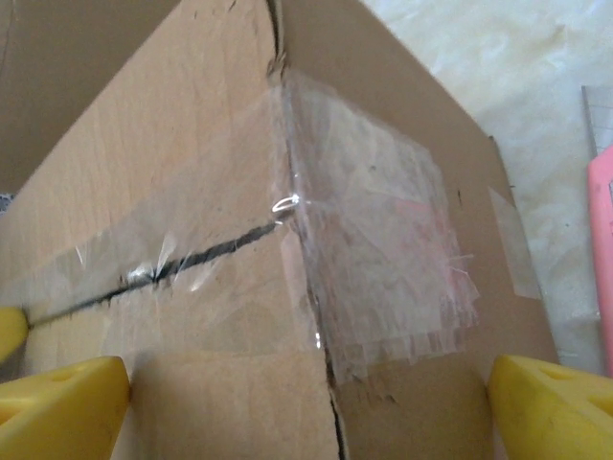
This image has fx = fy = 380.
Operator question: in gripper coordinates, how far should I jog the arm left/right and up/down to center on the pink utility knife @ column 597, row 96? 13.4 centimeters right, then 5.5 centimeters up
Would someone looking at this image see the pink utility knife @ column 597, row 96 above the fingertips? yes
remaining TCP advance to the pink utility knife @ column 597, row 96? 11.3 centimeters
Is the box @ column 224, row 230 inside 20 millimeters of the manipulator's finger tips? no
